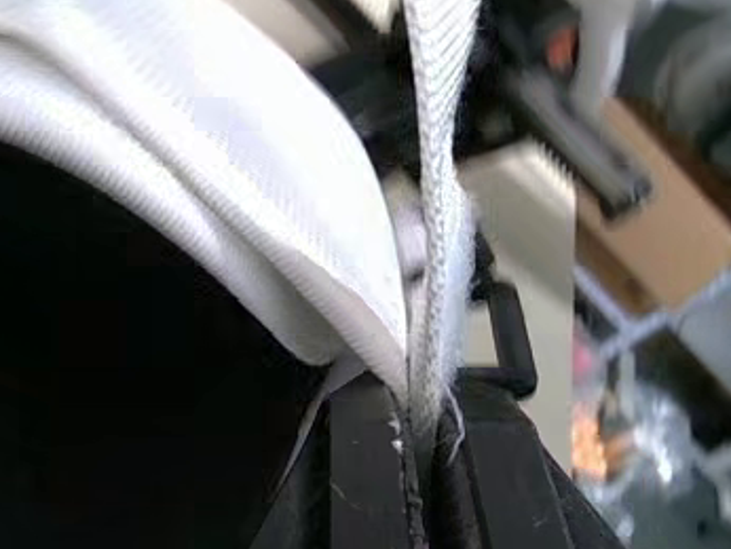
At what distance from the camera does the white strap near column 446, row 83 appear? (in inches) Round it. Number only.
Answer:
3
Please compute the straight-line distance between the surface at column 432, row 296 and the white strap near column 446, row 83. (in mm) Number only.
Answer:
20
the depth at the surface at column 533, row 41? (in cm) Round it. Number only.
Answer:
23
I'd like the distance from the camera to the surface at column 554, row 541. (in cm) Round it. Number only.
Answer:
6
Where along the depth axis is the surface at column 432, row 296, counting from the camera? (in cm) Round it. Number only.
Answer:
8
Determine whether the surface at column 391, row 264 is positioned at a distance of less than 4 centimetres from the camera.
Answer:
No.
